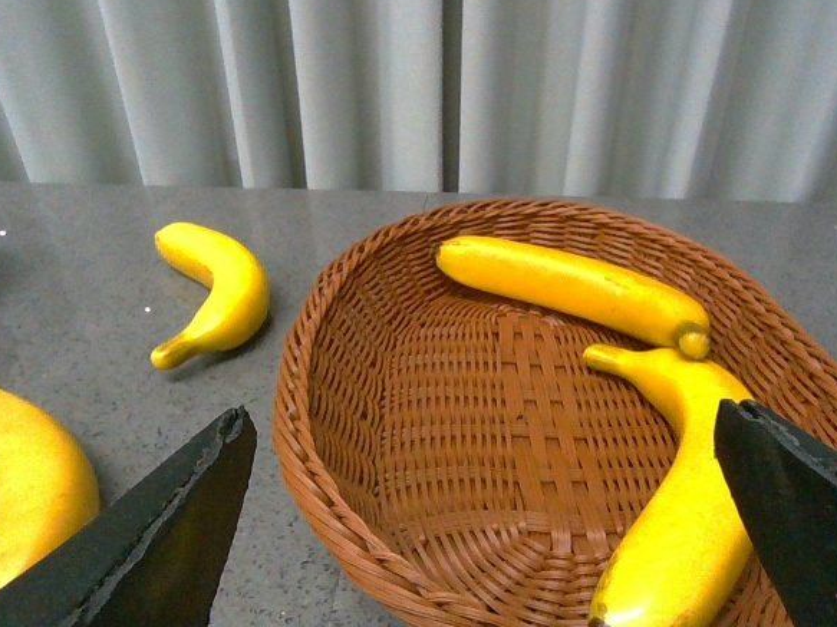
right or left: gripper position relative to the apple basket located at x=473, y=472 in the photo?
Left.
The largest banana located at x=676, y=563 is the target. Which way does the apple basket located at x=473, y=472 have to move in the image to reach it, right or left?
Right.
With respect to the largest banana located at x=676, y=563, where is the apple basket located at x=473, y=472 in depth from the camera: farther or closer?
Farther.
